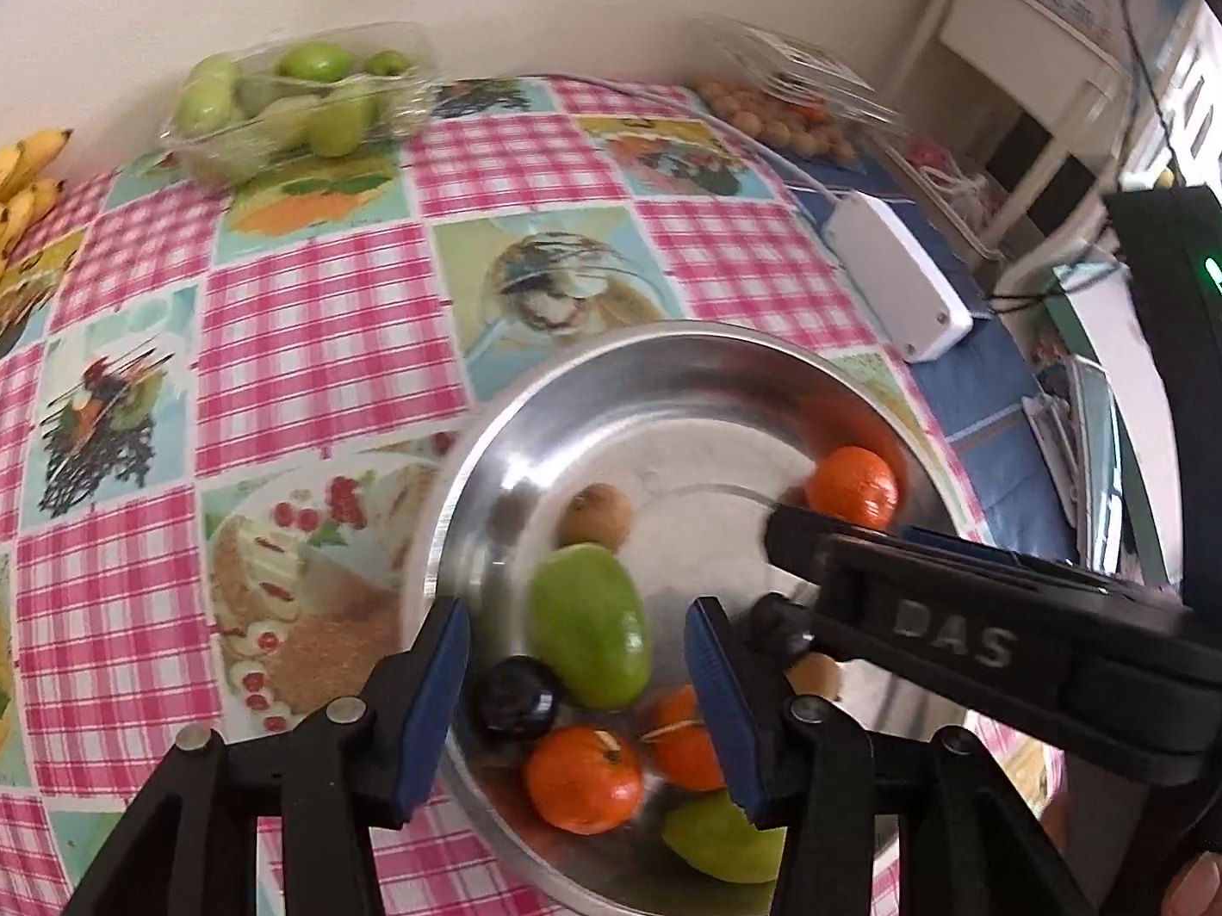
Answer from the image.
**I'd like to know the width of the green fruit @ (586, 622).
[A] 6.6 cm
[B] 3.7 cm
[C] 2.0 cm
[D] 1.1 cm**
B

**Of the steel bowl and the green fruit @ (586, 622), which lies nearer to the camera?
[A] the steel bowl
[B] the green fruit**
B

